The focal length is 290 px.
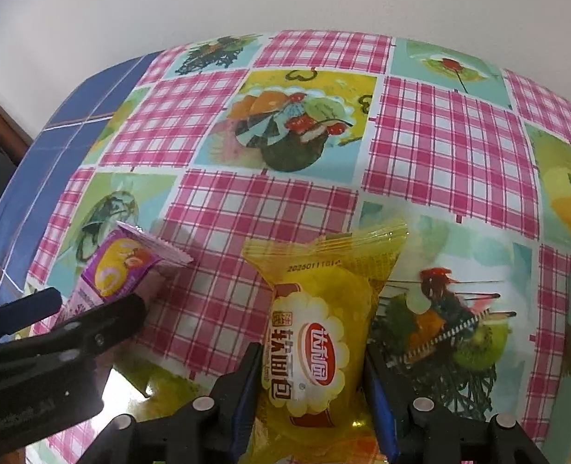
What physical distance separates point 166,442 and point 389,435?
6.2cm

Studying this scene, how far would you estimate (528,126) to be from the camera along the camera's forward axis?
0.17 metres

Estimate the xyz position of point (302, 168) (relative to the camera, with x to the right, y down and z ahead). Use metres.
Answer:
(0.011, -0.041, 0.179)

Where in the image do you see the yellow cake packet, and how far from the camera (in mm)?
(318, 343), 84 mm

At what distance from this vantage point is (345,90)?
20.5cm

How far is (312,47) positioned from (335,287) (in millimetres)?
256

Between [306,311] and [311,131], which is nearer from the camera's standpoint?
[306,311]

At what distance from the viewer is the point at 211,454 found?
56 mm

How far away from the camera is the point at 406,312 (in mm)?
131

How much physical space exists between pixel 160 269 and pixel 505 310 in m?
0.20

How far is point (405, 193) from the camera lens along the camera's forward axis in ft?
0.52

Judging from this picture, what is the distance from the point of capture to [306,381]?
81mm

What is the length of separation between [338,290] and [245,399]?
46 millimetres

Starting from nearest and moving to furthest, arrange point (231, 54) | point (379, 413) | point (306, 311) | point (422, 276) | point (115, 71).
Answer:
point (379, 413)
point (306, 311)
point (422, 276)
point (231, 54)
point (115, 71)

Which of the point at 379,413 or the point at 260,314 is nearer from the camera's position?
the point at 379,413

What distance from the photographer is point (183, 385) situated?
134 millimetres

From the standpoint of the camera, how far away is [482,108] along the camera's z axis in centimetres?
17.9

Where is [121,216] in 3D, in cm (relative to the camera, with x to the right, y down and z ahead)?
(-12.9, -1.6, 19.9)
